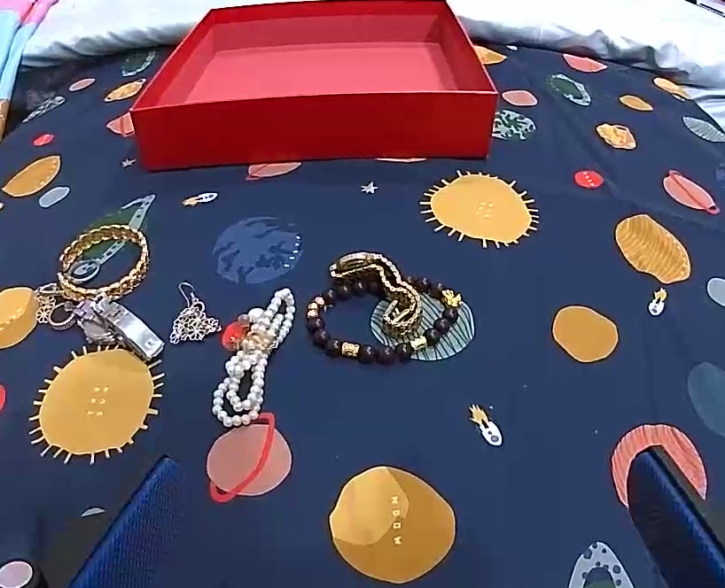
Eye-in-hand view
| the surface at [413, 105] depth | 0.33 metres |
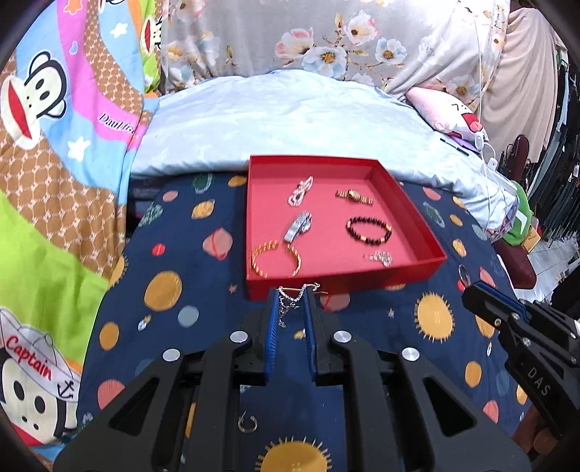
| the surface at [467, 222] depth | 0.37 metres |
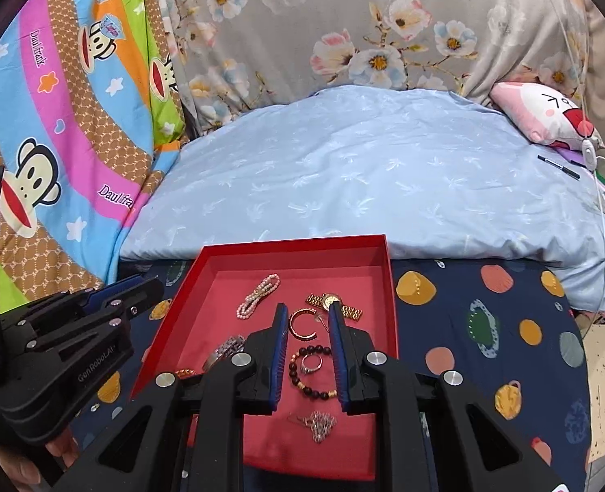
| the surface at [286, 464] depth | 0.15 metres |
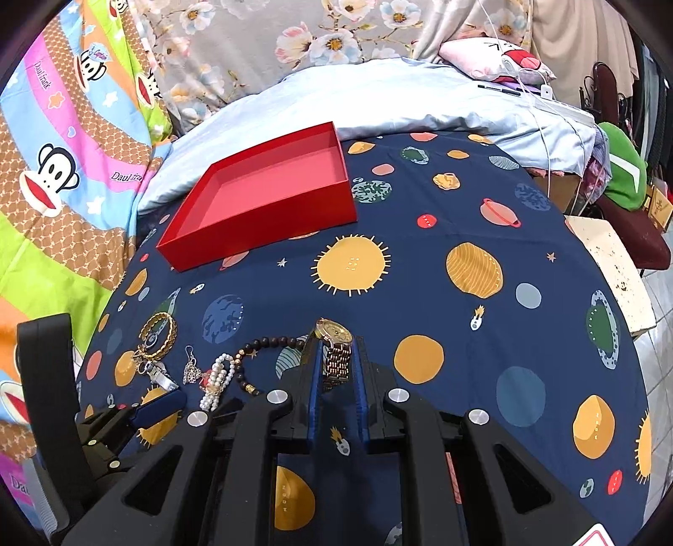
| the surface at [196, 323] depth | 0.23 metres |
